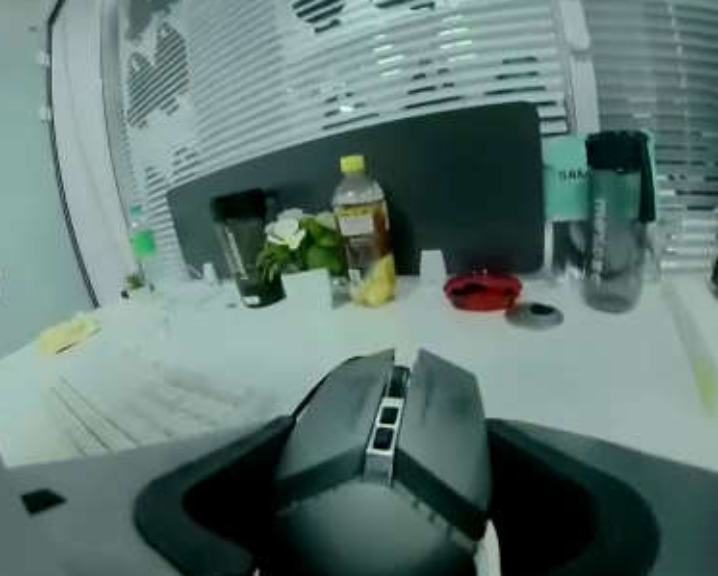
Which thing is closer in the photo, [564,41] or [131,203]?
[564,41]

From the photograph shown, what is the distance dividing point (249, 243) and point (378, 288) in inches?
8.56

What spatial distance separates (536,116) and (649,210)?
0.579 feet

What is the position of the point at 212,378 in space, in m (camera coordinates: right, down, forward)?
(-0.126, 0.077, 0.235)

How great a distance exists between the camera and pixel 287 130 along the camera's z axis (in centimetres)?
51.6

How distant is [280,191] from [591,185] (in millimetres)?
468

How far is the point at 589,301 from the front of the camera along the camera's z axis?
27.4 centimetres

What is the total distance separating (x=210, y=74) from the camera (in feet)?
1.83

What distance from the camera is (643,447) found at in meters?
0.12

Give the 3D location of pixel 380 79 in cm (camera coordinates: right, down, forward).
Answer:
(2.7, -33.9, 40.8)

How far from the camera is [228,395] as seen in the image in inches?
8.44

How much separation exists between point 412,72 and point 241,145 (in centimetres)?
39.3

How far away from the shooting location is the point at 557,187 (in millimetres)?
305

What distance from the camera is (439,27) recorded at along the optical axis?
337 millimetres

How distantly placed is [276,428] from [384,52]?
20.68 inches

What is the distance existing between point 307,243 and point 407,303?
156 mm

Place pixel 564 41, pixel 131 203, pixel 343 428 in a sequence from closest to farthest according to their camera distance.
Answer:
pixel 343 428
pixel 564 41
pixel 131 203

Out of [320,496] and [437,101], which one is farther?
[437,101]

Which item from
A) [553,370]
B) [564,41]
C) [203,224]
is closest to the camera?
[553,370]

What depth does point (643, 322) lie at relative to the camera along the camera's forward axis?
22.0 centimetres

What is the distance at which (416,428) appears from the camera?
8.8 centimetres

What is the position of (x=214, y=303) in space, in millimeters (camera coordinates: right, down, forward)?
(-285, 32, 553)

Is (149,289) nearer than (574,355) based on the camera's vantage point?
No
